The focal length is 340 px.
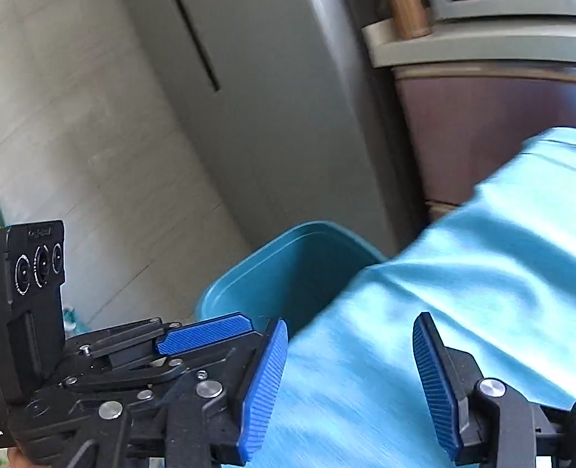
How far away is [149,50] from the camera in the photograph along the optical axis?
112.3cm

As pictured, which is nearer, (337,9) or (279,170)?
(337,9)

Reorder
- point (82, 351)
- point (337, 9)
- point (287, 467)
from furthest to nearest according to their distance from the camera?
1. point (337, 9)
2. point (82, 351)
3. point (287, 467)

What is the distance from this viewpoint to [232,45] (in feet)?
2.477

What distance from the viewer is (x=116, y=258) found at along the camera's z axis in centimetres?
131.3

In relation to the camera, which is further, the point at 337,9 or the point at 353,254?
the point at 337,9

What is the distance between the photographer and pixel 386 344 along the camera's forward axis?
0.185m

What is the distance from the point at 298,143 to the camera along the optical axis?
2.699ft

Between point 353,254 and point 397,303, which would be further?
point 353,254

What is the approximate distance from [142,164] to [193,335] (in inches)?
50.30

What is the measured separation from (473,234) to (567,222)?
7.5 cm

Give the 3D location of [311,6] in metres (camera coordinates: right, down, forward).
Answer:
(0.024, -0.406, 0.512)

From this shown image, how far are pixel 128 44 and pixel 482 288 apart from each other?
1464 millimetres

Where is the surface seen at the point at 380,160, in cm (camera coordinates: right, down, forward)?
(19.1, -15.7, 69.2)

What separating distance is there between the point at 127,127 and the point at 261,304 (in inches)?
44.28

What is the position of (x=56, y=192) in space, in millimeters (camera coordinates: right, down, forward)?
(-920, -164, 1109)

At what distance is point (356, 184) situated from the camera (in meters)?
0.763

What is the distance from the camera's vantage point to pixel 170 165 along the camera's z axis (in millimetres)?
1374

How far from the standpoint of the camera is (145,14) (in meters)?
0.970

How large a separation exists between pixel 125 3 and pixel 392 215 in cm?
130.4

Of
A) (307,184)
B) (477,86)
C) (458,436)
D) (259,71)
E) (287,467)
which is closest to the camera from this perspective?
(458,436)

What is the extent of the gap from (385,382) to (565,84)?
49.8cm

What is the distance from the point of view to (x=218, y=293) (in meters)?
0.414
